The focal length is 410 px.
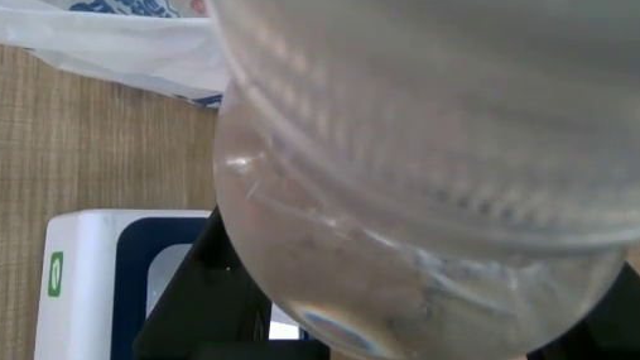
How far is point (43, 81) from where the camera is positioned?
0.204m

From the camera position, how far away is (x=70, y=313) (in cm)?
15.8

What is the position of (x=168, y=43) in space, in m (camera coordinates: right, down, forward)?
(-0.054, -0.049, 0.148)

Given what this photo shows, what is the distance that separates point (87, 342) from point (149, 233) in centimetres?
4.3

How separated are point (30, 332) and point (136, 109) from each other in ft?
0.376

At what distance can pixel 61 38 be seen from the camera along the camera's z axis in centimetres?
13.2

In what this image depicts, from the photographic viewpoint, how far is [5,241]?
0.620ft

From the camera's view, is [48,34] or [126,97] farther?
[126,97]

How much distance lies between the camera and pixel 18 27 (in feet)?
0.409

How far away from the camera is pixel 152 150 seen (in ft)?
0.758

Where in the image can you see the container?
(448, 126)

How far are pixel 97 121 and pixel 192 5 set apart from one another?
0.095 meters

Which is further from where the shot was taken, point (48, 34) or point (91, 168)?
point (91, 168)

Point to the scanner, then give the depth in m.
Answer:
[86, 297], 0.158 m

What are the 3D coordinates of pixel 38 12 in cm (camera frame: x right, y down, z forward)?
(-8.3, -5.0, 12.5)

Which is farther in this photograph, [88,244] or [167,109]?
[167,109]

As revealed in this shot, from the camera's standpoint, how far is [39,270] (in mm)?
194

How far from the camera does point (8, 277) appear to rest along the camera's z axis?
18.8 centimetres
